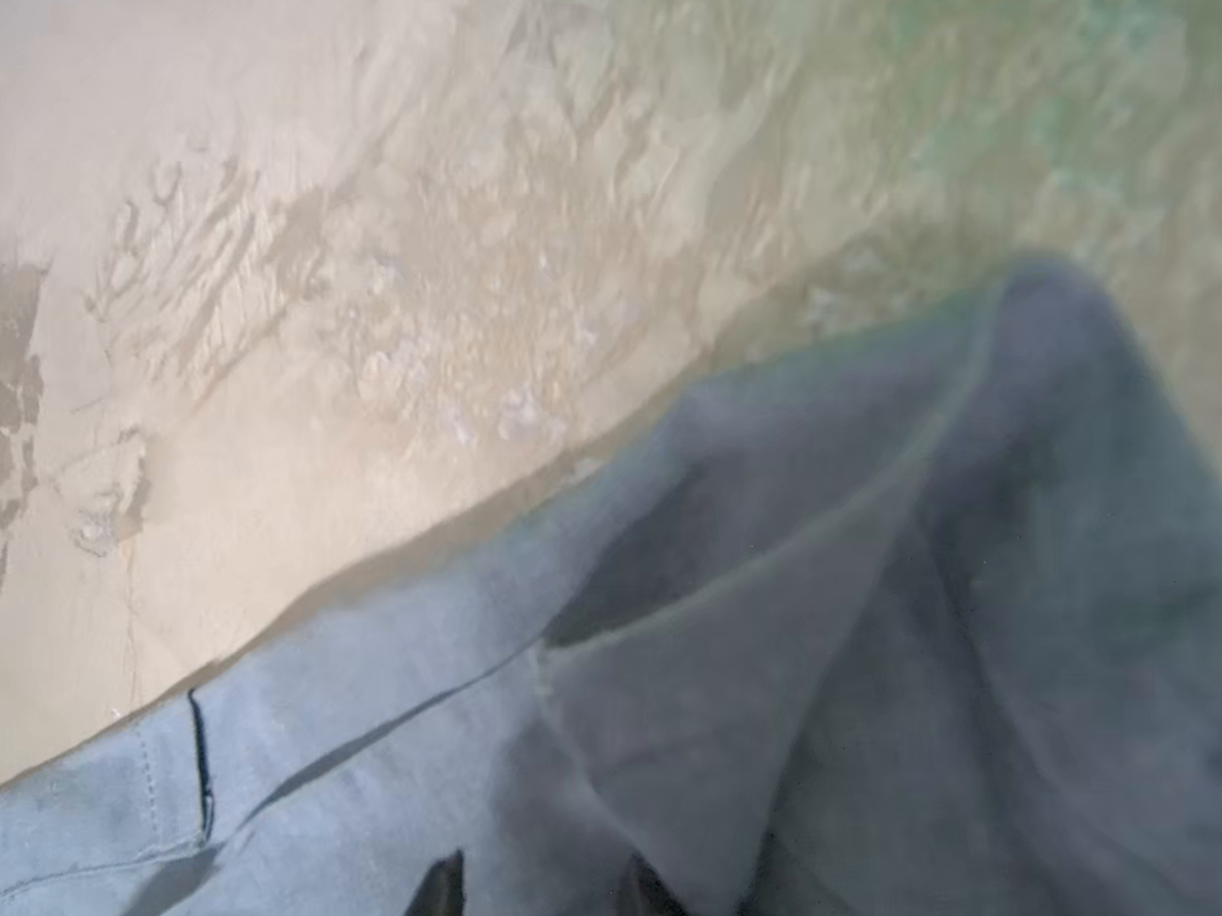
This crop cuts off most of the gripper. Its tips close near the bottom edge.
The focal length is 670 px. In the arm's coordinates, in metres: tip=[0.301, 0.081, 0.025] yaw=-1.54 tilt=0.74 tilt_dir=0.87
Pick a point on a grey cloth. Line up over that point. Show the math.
Grey cloth: at (874, 659)
Where the gripper would land: (576, 873)
Offset right in the picture ≈ 0.042 m
Offset up in the picture ≈ 0.035 m
Picture right, in the arm's axes = (cos(yaw), sin(yaw)) = (cos(-1.54), sin(-1.54)) = (0.031, -1.000)
Picture up, in the arm's axes = (-sin(yaw), cos(yaw)) = (1.000, 0.031)
Move = offset right × picture right + offset up × picture up = 0.042 × (0.031, -1.000) + 0.035 × (1.000, 0.031) = (0.036, -0.041) m
New position = tip + move = (0.301, 0.081) + (0.036, -0.041) = (0.337, 0.040) m
Distance to move = √(0.036² + (-0.041)²) = 0.055 m
Lined up already (within 0.02 m)? 0.055 ≥ 0.02, so no
